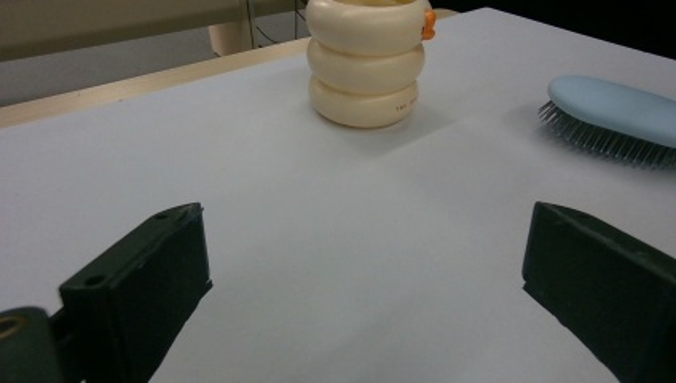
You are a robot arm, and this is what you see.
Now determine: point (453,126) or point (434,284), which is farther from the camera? point (453,126)
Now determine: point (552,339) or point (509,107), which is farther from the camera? point (509,107)
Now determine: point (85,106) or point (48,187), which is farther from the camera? point (85,106)
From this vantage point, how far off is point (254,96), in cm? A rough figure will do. 35 centimetres.
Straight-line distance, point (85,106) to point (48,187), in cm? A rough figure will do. Just about 16 centimetres.
